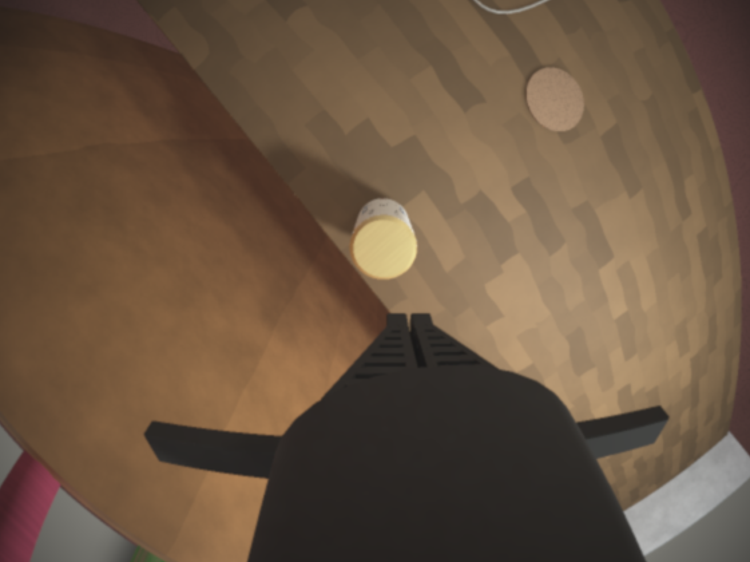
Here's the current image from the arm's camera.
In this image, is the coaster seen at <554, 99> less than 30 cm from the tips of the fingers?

no

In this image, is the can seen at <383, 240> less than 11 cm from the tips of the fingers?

no

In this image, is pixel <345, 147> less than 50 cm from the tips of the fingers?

yes

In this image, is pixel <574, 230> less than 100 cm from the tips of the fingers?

yes

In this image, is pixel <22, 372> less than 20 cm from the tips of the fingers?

no

